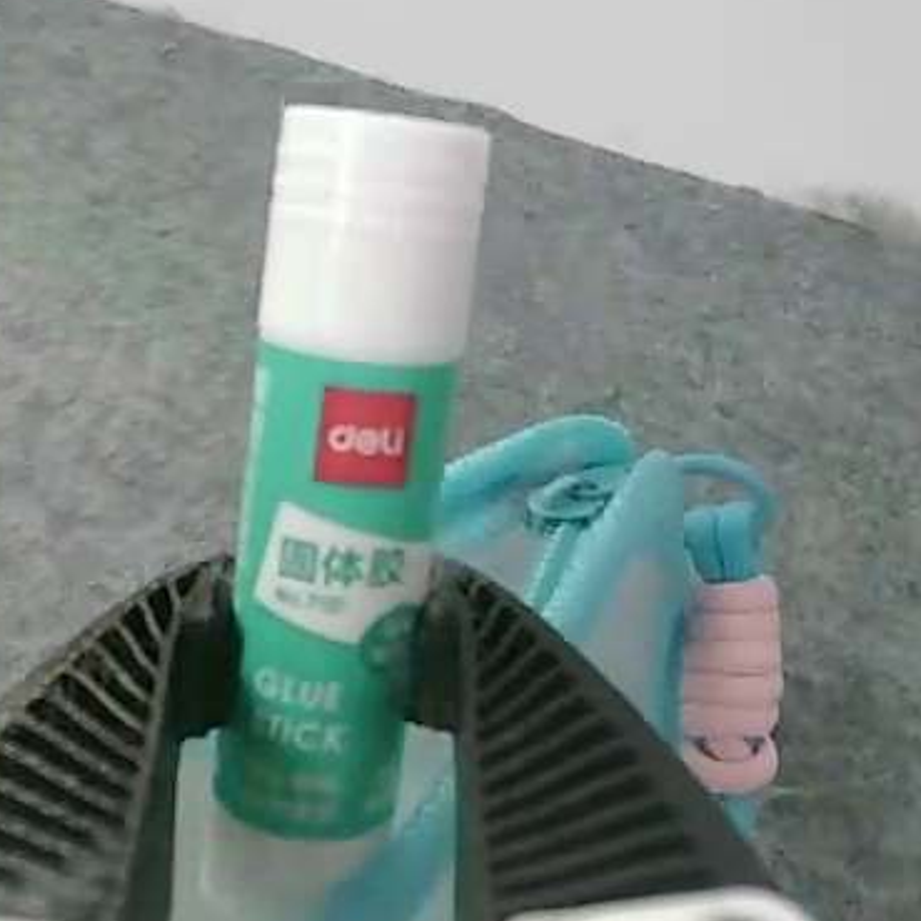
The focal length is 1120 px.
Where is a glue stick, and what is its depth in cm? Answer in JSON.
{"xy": [378, 193], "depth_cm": 11.4}
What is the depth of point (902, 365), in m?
0.477
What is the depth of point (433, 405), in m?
0.121
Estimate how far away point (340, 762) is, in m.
0.123
